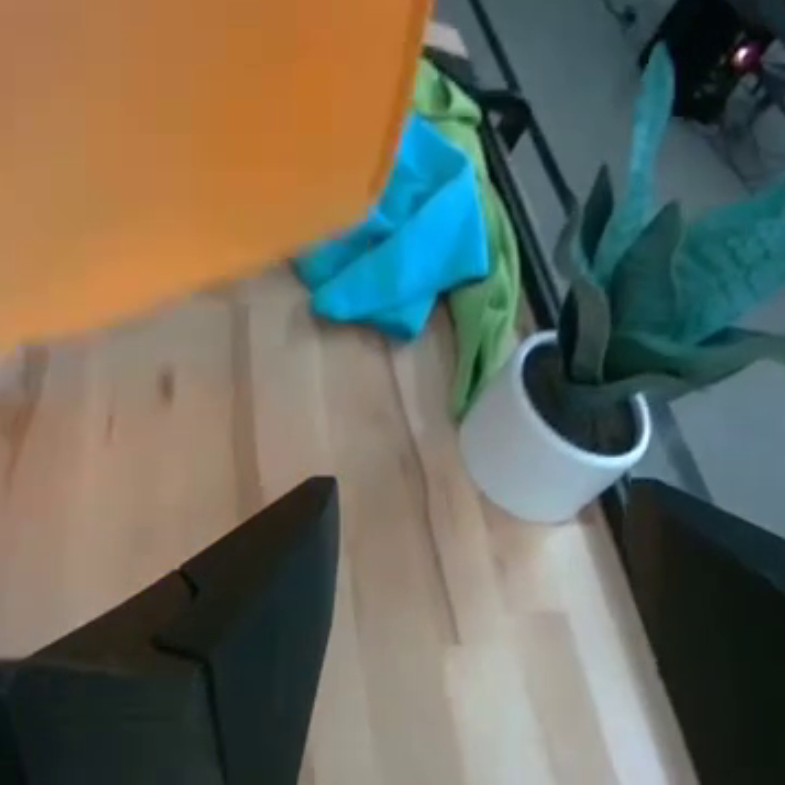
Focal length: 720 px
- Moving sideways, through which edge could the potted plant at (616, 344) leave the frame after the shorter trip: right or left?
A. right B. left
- A
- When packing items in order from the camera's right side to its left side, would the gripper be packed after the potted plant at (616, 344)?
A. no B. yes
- B
